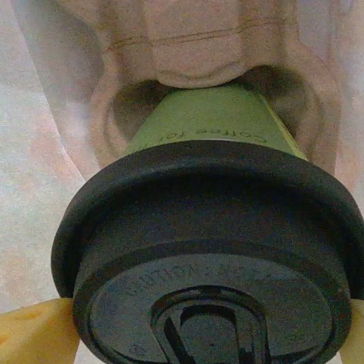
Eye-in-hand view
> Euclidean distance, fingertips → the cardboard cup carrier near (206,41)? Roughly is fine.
0.10m.
